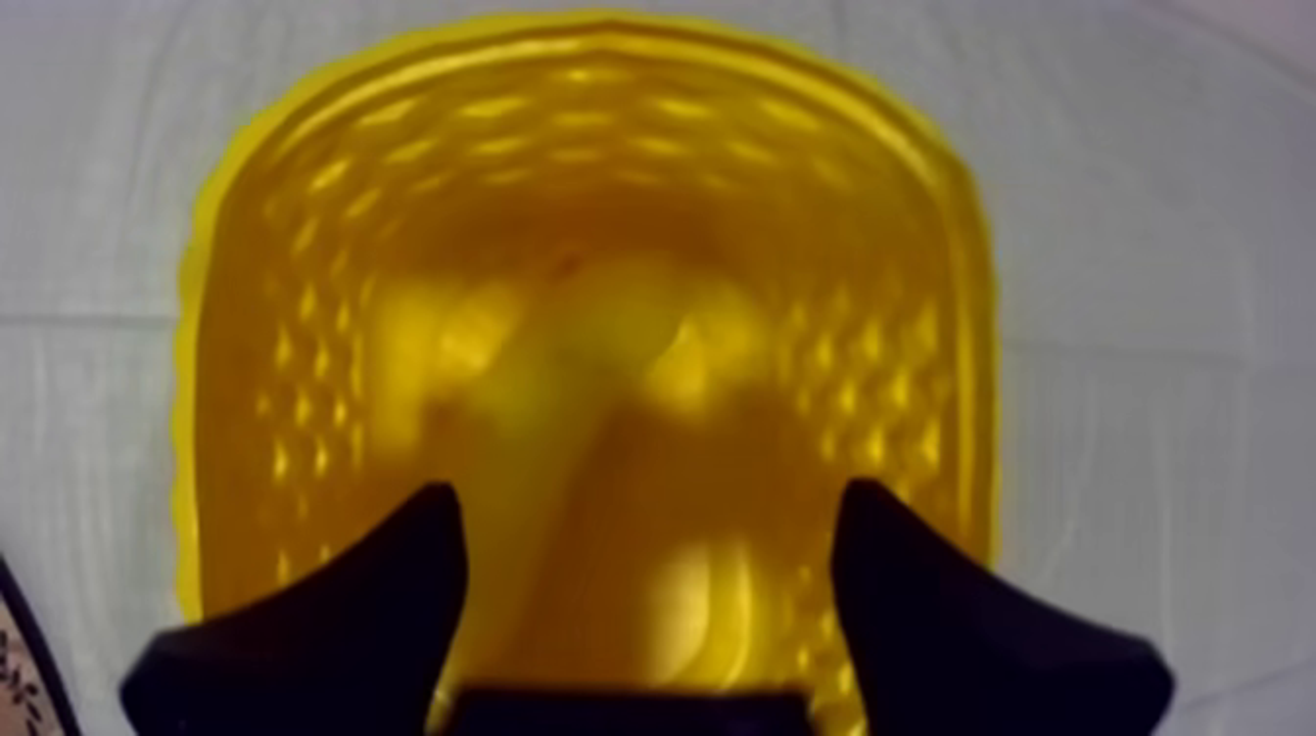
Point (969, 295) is 97 mm above the tabletop.
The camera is 253 mm above the tabletop.
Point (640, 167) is 40 mm above the tabletop.
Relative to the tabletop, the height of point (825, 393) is 34 mm.
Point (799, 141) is 75 mm above the tabletop.
